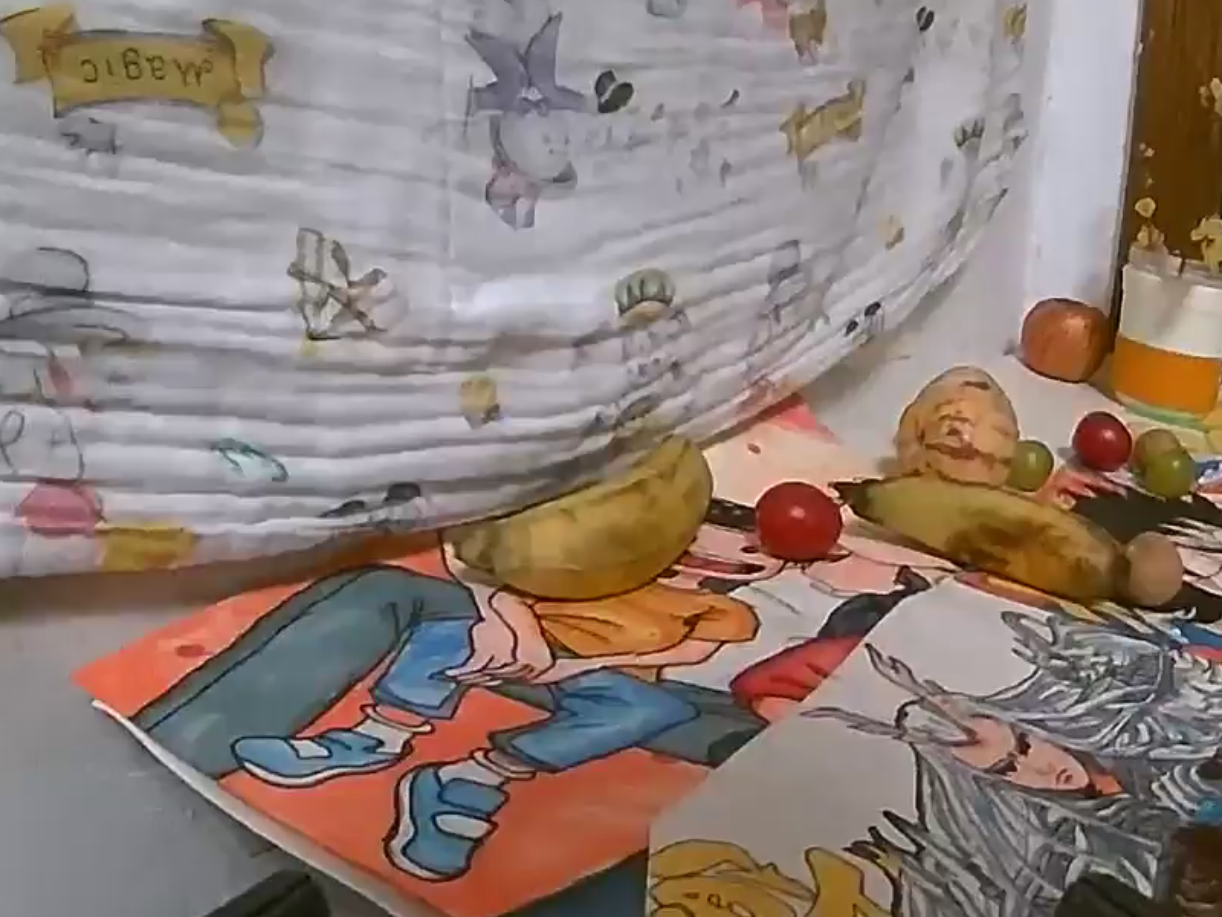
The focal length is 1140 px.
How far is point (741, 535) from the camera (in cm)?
44.1
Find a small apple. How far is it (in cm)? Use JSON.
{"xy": [1065, 336], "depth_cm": 78.1}
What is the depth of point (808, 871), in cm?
23.6
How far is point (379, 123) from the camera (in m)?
0.283
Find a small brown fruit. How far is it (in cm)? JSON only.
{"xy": [1152, 564], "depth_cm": 40.2}
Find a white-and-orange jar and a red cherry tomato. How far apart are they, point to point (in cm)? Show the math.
White-and-orange jar: pixel (1173, 336), depth ~ 71.0 cm
Red cherry tomato: pixel (801, 520), depth ~ 41.5 cm
Offset across the image ~ 32.7 cm
Depth offset = 71.0 - 41.5 = 29.5 cm
Straight-line distance = sqrt(offset across the image**2 + depth offset**2) = sqrt(32.7**2 + 29.5**2) = 44.0 cm
